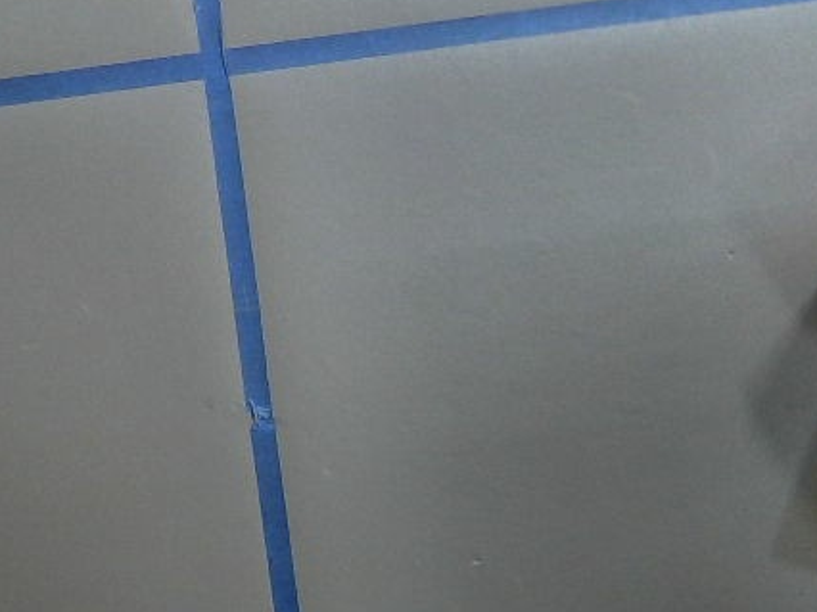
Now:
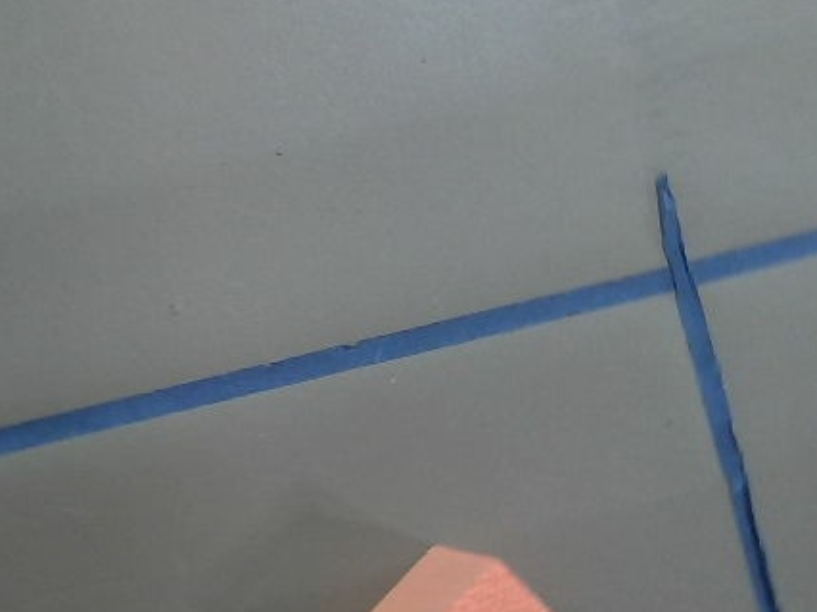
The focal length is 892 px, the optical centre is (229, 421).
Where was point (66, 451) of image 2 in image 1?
[623, 36]
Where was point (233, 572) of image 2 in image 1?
[762, 170]
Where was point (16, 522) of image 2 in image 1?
[570, 98]
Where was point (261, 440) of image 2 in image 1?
[806, 47]
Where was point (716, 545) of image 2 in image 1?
out of view
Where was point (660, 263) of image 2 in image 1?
out of view
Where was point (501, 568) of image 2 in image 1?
out of view
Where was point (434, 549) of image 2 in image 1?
out of view
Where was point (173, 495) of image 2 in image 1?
[717, 90]
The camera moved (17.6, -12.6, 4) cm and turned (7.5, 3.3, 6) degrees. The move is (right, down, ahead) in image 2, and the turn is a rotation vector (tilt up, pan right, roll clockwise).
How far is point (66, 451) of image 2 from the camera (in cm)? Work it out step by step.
In image 1: (623, 36)
Lens distortion: small
Corrected for the turn = (623, 36) rotated by (-7.5, -3.3, -6) degrees = (513, 141)
Parallax in x = 513 - 66 = 447 px
Pixels from centre = 513 - 229 = 284 px
Depth = (focal length * move right - pixels from centre * move ahead) / parallax = (892 * 17.6 - 284 * 4) / 447 = (15699.2 - 1136) / 447 = 14563.2 / 447 = 32.6 cm
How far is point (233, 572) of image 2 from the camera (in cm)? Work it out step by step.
In image 1: (762, 170)
Lens distortion: small
Corrected for the turn = (762, 170) rotated by (-7.5, -3.3, -6) degrees = (659, 250)
Parallax in x = 659 - 233 = 426 px
Pixels from centre = 659 - 229 = 430 px
Depth = (focal length * move right - pixels from centre * move ahead) / parallax = (892 * 17.6 - 430 * 4) / 426 = (15699.2 - 1720) / 426 = 13979.2 / 426 = 32.8 cm
